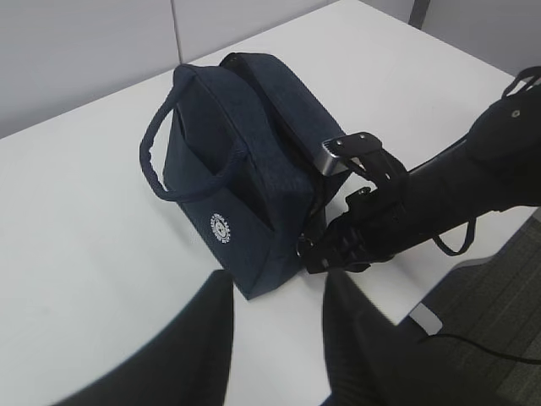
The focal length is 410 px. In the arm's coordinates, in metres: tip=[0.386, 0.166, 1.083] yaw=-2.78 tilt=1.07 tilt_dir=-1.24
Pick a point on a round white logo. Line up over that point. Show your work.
Round white logo: pixel (221, 227)
Where the gripper would land: below the picture
Gap right in the picture ≈ -0.041 m
Gap up in the picture ≈ 0.198 m
Picture right, in the arm's axes = (cos(yaw), sin(yaw)) = (cos(-2.78), sin(-2.78)) = (-0.935, -0.354)
Picture up, in the arm's axes = (-sin(yaw), cos(yaw)) = (0.354, -0.935)
Move = gap right × picture right + gap up × picture up = -0.041 × (-0.935, -0.354) + 0.198 × (0.354, -0.935) = (0.108, -0.171) m
Goal = tip + move = (0.386, 0.166) + (0.108, -0.171) = (0.494, -0.005) m
Length of the move = √(0.108² + (-0.171)²) = 0.202 m
Lined up before moving (within 0.02 m)? 0.202 ≥ 0.02, so no
